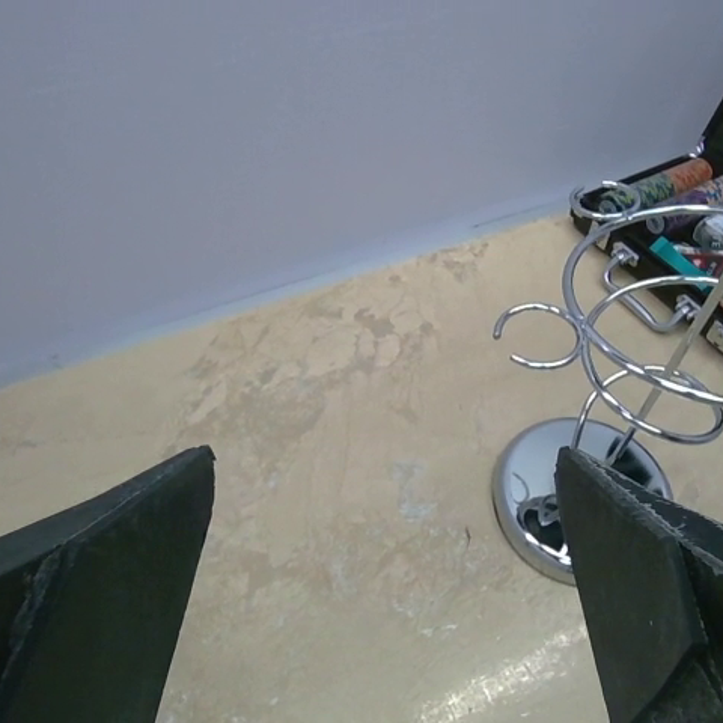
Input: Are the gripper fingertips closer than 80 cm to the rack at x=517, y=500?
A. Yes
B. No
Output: A. Yes
